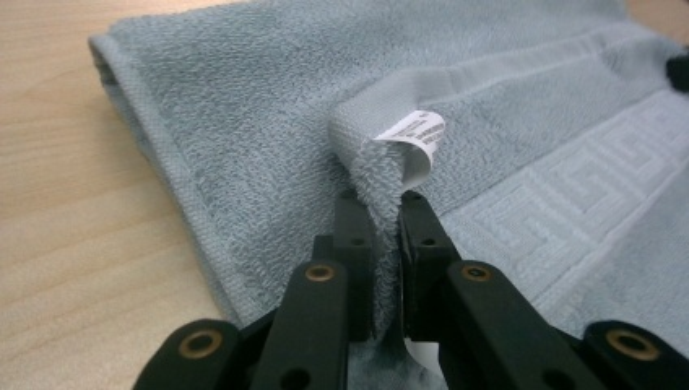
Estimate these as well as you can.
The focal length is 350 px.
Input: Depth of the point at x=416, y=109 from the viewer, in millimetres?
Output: 144mm
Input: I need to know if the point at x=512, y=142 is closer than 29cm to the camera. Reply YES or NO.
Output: YES
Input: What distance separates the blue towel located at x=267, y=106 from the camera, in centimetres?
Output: 11.4cm
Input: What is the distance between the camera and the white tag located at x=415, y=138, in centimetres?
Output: 10.4cm
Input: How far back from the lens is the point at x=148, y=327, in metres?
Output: 0.096m
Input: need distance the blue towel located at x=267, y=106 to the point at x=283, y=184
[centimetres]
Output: 3.0cm
